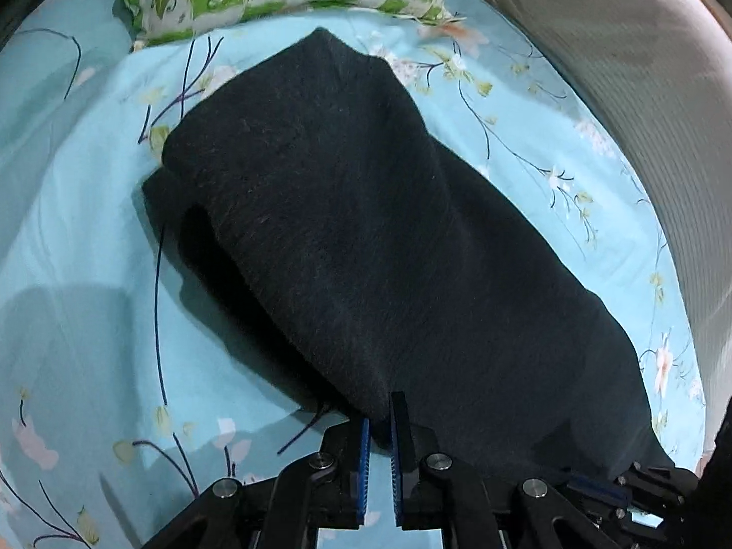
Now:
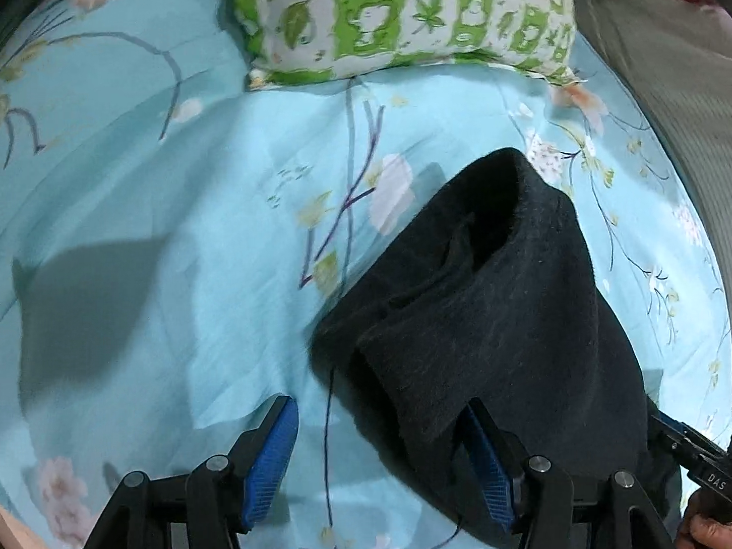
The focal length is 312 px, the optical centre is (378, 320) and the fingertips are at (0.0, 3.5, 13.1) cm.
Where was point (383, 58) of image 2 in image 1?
[234, 12]
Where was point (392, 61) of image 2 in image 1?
[245, 13]
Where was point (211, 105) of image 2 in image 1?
[101, 68]
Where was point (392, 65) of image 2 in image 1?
[247, 18]
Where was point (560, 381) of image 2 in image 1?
[407, 222]
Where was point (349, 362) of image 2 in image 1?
[182, 219]
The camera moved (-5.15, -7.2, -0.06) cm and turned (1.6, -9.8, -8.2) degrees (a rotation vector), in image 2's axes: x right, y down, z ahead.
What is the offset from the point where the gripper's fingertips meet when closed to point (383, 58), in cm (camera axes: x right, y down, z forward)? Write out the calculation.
In image 1: (234, 12)
Lens distortion: too large to triangulate
Depth by eye: about 14.1 cm
Right of the camera: about 0.3 cm
Down from the camera: about -16.1 cm
Offset = (right, down, depth) - fingertips = (0.3, -16.1, 14.1) - (0.0, 3.5, 13.1) = (0.3, -19.6, 1.0) cm
Would the fingertips close on that exact spot? no
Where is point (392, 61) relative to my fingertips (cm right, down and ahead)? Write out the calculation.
In image 1: (245, 13)
Lens distortion: too large to triangulate
Depth by eye: about 14.9 cm
Right of the camera: about 0.9 cm
Down from the camera: about -16.6 cm
Offset = (right, down, depth) - fingertips = (0.9, -16.6, 14.9) - (0.0, 3.5, 13.1) = (0.9, -20.1, 1.8) cm
Would the fingertips close on that exact spot? no
